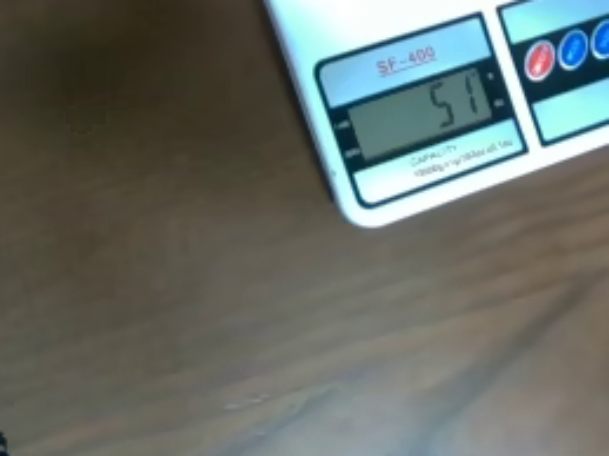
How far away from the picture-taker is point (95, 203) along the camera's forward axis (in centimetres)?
27.8

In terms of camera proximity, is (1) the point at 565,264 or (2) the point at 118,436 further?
(1) the point at 565,264

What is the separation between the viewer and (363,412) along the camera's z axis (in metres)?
0.277

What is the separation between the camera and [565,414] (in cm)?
28.4

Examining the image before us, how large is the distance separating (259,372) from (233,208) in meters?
0.060

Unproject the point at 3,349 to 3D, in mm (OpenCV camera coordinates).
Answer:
(-102, 41, 270)

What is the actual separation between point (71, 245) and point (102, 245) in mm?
10

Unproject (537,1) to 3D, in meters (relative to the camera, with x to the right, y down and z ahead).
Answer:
(0.088, -0.085, 0.278)

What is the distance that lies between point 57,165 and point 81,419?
89 mm

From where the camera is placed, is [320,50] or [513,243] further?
[513,243]

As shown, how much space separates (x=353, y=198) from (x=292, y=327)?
0.052m

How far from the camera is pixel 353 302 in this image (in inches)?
11.09

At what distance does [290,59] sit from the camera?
0.269 meters

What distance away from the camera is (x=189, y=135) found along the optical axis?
284 millimetres

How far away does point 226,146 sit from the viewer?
28.5 centimetres

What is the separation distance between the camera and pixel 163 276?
0.277 m

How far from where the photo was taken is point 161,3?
289 millimetres

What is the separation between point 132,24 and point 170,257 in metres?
0.088

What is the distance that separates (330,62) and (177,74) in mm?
59

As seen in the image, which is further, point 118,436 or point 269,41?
point 269,41

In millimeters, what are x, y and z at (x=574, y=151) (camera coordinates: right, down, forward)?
(102, -29, 281)
